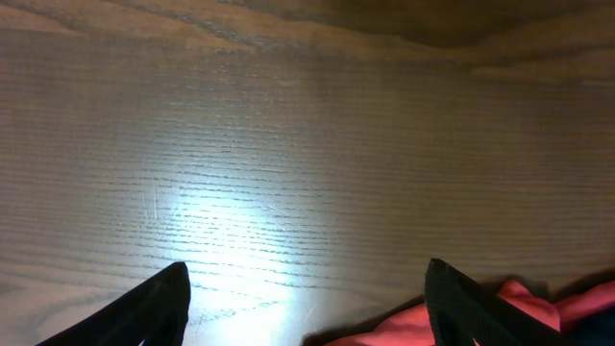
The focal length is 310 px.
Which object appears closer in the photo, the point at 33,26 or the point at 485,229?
the point at 33,26

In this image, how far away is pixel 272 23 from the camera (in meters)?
0.19

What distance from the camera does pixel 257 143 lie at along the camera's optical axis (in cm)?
21.0

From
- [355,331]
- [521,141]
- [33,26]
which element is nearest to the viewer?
[33,26]

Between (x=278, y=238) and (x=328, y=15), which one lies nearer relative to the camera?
(x=328, y=15)

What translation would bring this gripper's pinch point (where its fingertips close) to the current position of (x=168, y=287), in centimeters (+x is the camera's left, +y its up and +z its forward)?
(3.5, 0.4, -1.3)

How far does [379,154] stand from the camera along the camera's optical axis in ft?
0.70

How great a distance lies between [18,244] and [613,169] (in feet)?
1.42

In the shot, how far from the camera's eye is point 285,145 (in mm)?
211

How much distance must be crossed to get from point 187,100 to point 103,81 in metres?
0.05

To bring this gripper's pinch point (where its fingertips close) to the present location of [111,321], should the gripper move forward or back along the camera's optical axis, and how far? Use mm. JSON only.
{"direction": "back", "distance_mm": 34}

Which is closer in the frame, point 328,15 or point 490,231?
point 328,15

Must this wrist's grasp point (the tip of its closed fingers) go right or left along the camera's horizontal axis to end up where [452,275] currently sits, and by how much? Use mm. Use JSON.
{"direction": "right", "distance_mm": 38}

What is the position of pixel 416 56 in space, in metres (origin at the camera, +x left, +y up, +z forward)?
(-0.072, 0.074, 0.199)

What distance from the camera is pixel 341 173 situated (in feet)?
0.71

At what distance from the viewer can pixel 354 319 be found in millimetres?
249

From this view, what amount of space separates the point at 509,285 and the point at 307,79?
0.22m

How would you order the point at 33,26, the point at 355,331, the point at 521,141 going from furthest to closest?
1. the point at 355,331
2. the point at 521,141
3. the point at 33,26

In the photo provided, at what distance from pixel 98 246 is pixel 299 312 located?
158 mm

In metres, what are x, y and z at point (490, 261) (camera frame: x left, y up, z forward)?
(-0.144, -0.070, 0.240)

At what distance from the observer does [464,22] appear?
195 mm

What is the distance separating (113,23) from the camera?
0.19 metres

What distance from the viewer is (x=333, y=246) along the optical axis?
232 mm

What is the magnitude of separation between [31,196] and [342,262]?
225 millimetres

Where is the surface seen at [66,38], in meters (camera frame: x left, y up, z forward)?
(0.145, 0.081, 0.189)

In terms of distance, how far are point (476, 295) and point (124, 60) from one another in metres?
0.22

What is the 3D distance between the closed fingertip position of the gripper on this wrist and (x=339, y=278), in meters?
0.15
